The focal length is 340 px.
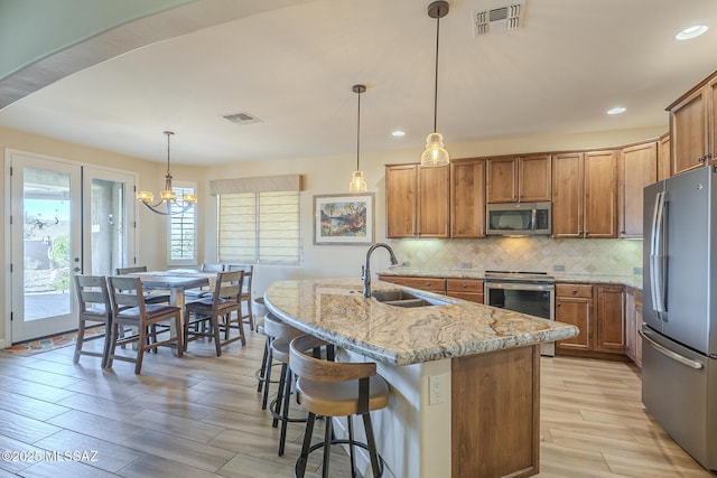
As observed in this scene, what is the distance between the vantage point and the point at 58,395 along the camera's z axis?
2.89 metres

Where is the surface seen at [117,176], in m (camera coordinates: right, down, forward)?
(-3.79, -0.99, 5.39)

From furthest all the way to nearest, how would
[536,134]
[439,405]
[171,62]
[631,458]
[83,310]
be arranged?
[536,134], [83,310], [171,62], [631,458], [439,405]

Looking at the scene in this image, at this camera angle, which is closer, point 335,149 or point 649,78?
point 649,78

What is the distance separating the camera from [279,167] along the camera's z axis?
5875 mm

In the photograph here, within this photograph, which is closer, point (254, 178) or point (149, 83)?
point (149, 83)

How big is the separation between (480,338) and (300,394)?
0.86 meters

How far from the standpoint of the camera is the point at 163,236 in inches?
240

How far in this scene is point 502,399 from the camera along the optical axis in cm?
160

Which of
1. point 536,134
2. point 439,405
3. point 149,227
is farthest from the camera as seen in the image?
point 149,227

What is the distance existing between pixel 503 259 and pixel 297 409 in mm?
3295

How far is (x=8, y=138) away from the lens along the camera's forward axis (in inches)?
166

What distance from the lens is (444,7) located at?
196 centimetres

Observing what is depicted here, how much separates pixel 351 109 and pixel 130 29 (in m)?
2.17

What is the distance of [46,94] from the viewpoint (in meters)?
3.17

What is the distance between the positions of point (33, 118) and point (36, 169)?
0.98m

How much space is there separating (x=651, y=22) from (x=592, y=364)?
10.5 ft

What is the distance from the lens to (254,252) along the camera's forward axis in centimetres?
604

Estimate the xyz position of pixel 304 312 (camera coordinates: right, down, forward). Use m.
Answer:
(-0.30, 0.41, 1.91)

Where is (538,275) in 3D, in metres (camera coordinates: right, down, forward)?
(2.16, 0.45, 4.13)

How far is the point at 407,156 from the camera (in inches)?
203

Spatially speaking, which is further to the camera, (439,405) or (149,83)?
(149,83)

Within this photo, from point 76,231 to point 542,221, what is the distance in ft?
20.5
